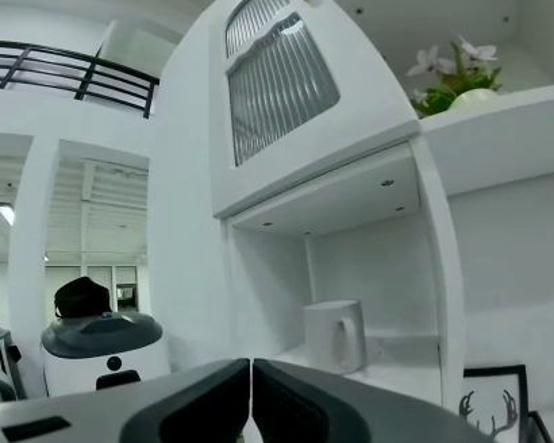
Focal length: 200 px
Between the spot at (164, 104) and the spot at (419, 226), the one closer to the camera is the spot at (419, 226).
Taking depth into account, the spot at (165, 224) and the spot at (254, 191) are 112.5 centimetres apart.
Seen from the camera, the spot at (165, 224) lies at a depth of 117.9 centimetres.
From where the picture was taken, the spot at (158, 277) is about 117.5 centimetres away.
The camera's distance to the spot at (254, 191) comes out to 27.5 centimetres.
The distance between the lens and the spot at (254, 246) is 34.6 centimetres.
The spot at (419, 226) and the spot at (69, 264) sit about 605.7 centimetres from each other.
